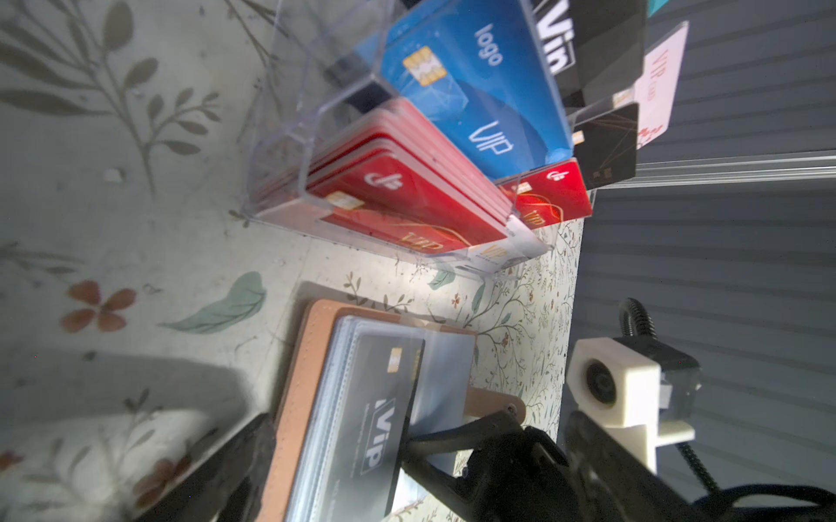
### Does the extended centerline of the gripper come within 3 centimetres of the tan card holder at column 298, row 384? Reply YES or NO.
NO

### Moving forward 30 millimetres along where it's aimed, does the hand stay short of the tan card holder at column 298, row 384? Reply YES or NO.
NO

